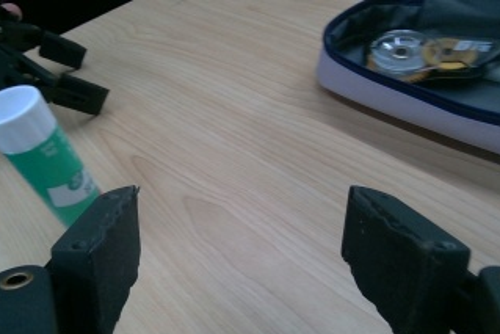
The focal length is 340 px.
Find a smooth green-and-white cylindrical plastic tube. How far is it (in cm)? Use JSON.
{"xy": [13, 116], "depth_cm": 12.2}
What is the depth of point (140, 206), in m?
0.212
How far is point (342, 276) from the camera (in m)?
0.162
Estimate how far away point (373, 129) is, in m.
0.223
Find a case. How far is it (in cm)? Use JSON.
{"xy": [488, 113], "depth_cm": 17.2}
